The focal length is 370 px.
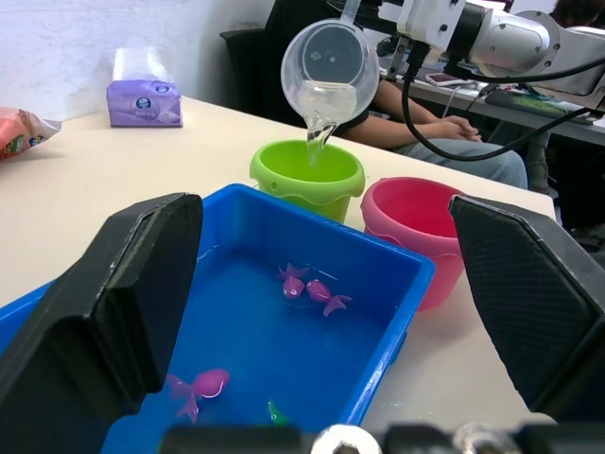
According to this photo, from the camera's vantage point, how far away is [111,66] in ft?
2.33

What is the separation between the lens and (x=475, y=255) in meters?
0.09

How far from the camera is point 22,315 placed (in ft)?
0.66

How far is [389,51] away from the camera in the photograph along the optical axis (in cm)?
35.6

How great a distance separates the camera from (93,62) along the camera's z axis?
685 millimetres

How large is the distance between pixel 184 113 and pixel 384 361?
2.062 feet

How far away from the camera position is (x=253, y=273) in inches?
13.13

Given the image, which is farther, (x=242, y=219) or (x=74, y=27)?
(x=74, y=27)

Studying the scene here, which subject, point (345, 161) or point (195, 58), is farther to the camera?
point (195, 58)

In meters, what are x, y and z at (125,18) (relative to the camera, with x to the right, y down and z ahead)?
(-0.336, -0.400, 0.708)

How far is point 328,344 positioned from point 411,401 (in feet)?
0.23

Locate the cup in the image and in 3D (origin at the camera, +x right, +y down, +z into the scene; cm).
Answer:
[329,70], at (2.7, -14.1, 33.6)

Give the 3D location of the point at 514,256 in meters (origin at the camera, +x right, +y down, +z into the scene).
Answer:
(0.041, 0.006, 0.070)

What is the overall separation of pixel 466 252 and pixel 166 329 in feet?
0.23

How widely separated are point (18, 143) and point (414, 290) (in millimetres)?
525

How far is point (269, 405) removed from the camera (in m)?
0.23

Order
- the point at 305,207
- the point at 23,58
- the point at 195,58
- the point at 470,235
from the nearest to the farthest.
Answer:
the point at 470,235 < the point at 305,207 < the point at 23,58 < the point at 195,58

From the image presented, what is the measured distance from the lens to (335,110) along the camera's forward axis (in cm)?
35.0
